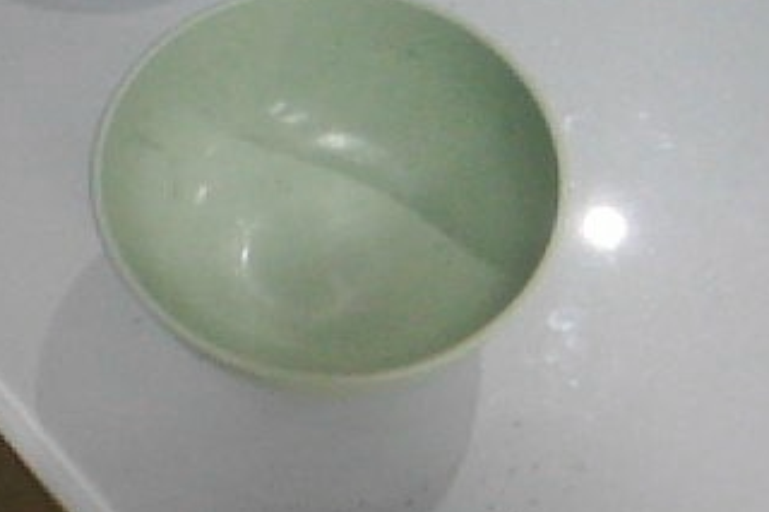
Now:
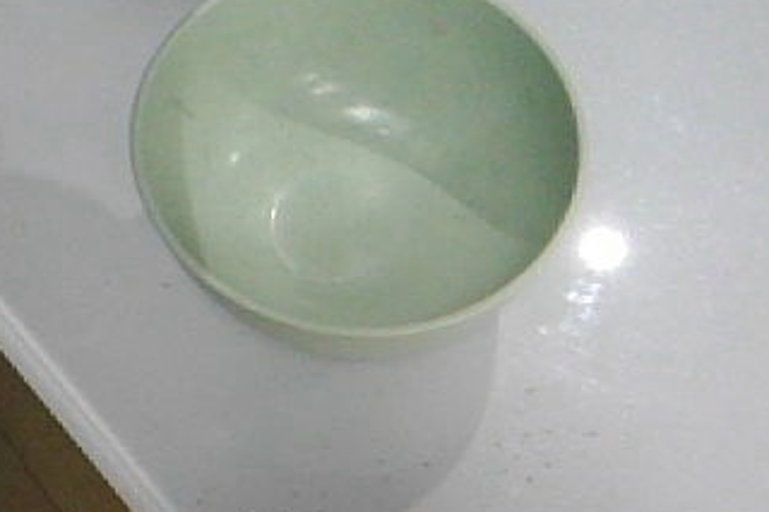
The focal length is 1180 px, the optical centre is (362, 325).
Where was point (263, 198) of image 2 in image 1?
[235, 230]
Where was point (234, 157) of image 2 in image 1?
[204, 189]
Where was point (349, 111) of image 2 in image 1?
[323, 139]
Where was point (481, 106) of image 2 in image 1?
[459, 132]
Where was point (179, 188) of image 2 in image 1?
[146, 227]
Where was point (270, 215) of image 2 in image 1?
[242, 250]
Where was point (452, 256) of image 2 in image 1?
[432, 287]
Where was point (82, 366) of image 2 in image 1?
[53, 409]
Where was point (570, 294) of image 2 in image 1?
[556, 322]
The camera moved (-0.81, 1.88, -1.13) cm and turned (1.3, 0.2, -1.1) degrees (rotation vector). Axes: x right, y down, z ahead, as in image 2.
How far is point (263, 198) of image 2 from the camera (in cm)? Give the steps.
In image 1: (235, 230)
Lens distortion: small
Corrected for the turn = (235, 230) rotated by (-1.3, -0.2, 1.1) degrees = (233, 254)
Disparity in y = 254 - 198 = 56 px
Pixels from centre = 254 - 325 = -71 px
Depth = (focal length * move down - pixels from centre * move ahead) / disparity = (1180 * 1.88 - (-71) * (-1.13)) / 56 = (2218.4 - 80.23) / 56 = 2138.17 / 56 = 38.2 cm
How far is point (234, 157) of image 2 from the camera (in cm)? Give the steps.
In image 1: (204, 189)
Lens distortion: small
Corrected for the turn = (204, 189) rotated by (-1.3, -0.2, 1.1) degrees = (203, 213)
Disparity in y = 213 - 157 = 56 px
Pixels from centre = 213 - 325 = -112 px
Depth = (focal length * move down - pixels from centre * move ahead) / disparity = (1180 * 1.88 - (-112) * (-1.13)) / 56 = (2218.4 - 126.56) / 56 = 2091.84 / 56 = 37.4 cm
